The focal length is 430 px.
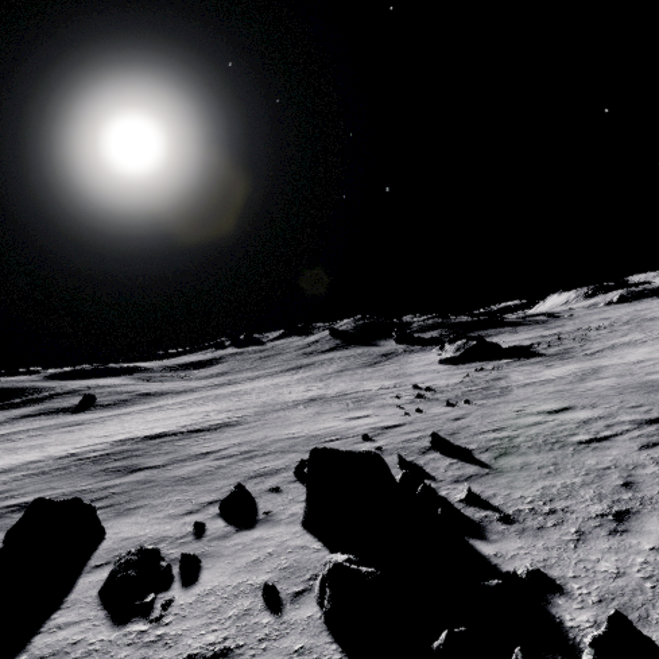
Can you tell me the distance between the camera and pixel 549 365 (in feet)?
83.6

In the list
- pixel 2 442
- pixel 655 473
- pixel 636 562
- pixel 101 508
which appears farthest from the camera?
pixel 2 442

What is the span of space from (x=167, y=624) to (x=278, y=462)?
24.6 ft

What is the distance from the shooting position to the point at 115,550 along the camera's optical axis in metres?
8.40

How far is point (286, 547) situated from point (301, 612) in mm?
1945

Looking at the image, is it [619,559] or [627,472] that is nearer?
[619,559]

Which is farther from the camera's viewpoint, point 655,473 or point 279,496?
point 279,496

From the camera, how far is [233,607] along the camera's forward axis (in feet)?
18.7

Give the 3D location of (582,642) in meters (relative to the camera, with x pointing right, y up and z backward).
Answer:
(2.39, -2.95, -3.95)

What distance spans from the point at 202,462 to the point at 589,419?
474 inches

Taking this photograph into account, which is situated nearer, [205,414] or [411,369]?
[205,414]

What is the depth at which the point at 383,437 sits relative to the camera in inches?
551

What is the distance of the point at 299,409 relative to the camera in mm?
23747

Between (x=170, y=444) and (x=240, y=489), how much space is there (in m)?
10.8

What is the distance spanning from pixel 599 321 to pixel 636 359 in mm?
40276

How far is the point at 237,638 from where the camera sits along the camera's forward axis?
502cm

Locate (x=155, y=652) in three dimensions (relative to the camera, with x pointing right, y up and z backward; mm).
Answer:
(-1890, -3568, -5020)

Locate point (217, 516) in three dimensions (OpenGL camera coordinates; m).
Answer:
(-2.29, -3.91, -9.30)

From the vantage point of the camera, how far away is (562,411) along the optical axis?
520 inches

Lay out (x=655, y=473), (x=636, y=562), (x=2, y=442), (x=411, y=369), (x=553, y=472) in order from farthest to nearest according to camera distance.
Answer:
1. (x=411, y=369)
2. (x=2, y=442)
3. (x=553, y=472)
4. (x=655, y=473)
5. (x=636, y=562)

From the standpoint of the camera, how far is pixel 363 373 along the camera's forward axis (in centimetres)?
4239

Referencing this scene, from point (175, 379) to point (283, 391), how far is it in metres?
52.4

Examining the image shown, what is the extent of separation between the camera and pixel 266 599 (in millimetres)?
5697
